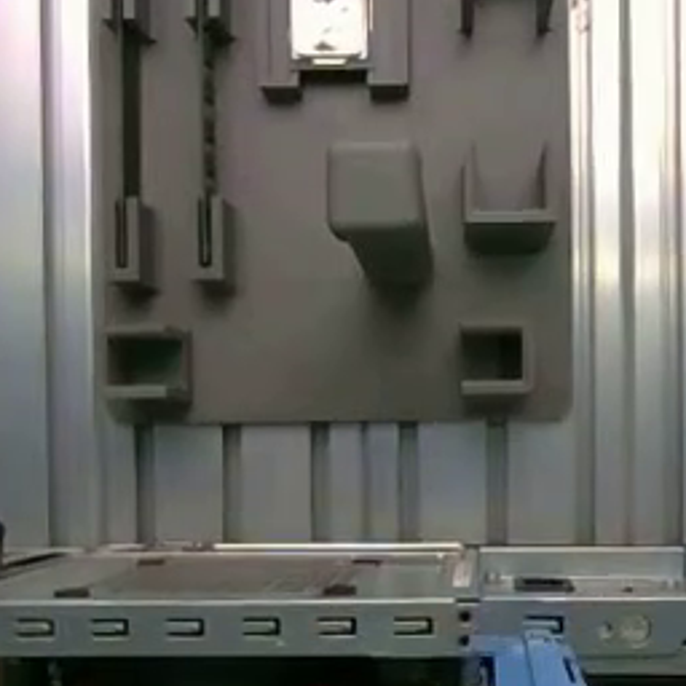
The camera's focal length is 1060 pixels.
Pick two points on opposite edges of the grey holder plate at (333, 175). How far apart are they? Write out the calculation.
Real span ≈ 20.6 cm
Edge pixels: (98, 173), (567, 166)
Span in the image = sqrt((567 - 98)^2 + (173 - 166)^2) = 469 px
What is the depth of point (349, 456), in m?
0.477
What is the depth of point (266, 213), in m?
0.466
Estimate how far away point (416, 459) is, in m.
0.481
